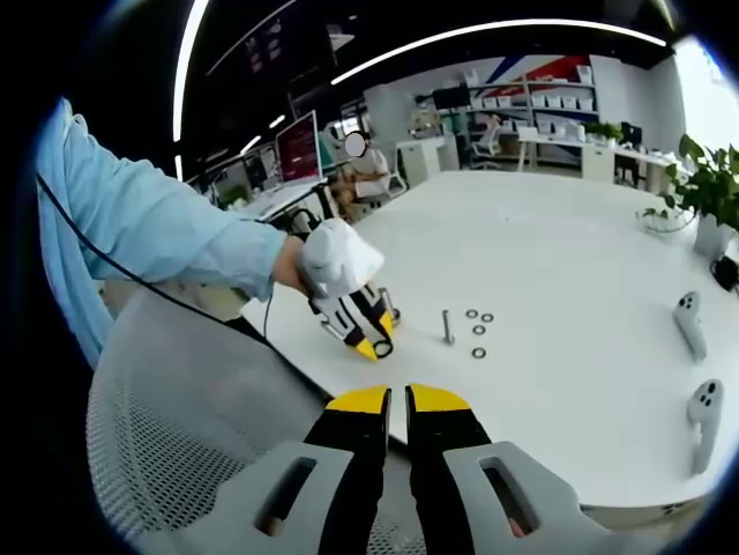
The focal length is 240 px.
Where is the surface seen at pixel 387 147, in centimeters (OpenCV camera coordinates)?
(1.8, -152.3, 260.0)

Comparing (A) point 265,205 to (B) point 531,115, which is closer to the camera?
(A) point 265,205

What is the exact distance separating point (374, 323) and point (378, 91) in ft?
19.096

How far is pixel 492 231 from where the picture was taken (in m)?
0.568

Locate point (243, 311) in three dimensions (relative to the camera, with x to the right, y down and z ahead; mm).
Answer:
(-368, 89, 552)

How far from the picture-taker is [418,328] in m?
0.374

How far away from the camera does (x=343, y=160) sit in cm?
189.9

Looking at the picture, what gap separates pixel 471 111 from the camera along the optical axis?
4.257 meters

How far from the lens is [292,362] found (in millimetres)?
375

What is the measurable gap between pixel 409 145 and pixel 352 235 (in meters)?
3.590

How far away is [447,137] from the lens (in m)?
3.471

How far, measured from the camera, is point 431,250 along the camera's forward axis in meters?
0.565

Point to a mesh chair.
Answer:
[185, 405]

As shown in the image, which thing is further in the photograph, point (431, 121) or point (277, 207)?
point (431, 121)

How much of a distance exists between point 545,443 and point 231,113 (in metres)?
5.784

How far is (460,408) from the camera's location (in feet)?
0.272

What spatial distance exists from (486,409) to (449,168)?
13.576 ft

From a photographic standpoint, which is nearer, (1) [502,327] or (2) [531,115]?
(1) [502,327]
